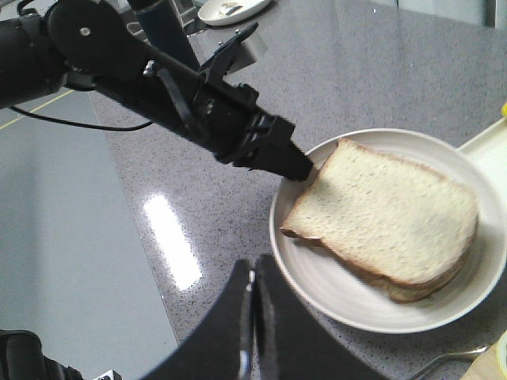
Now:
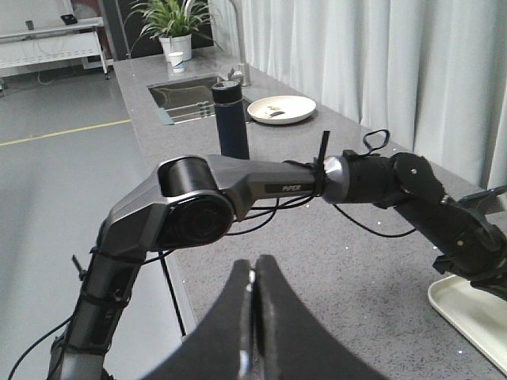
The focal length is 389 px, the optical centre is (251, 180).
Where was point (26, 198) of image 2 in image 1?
[28, 177]
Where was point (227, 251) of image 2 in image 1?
[188, 186]
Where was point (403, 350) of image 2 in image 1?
hidden
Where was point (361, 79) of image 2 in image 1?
out of view
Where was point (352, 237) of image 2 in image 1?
[332, 131]
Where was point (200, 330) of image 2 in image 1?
on the gripper
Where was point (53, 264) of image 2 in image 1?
[70, 234]
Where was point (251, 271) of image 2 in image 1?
on the gripper
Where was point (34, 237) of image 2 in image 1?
[45, 213]
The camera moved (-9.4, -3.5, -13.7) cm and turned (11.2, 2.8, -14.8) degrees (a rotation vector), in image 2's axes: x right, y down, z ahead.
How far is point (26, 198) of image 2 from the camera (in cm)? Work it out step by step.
Match in image 1: (28, 177)
Lens distortion: small
Without the rotation = (28, 177) rotated by (-11.2, -2.8, 14.8) degrees = (0, 192)
Parallax in x = 0 - 26 = -26 px
Pixels from centre = 0 - 251 = -251 px
Depth = (focal length * move right - pixels from centre * move ahead) / parallax = (389 * (-9.4) - (-251) * (-13.7)) / (-26) = (-3656.6 - 3438.7) / (-26) = -7095.3 / (-26) = 272.9 cm
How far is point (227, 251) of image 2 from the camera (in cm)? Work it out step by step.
Match in image 1: (188, 186)
Lens distortion: small
Without the rotation = (188, 186) rotated by (-11.2, -2.8, 14.8) degrees = (158, 243)
Parallax in x = 158 - 227 = -69 px
Pixels from centre = 158 - 251 = -93 px
Depth = (focal length * move right - pixels from centre * move ahead) / parallax = (389 * (-9.4) - (-93) * (-13.7)) / (-69) = (-3656.6 - 1274.1) / (-69) = -4930.7 / (-69) = 71.5 cm
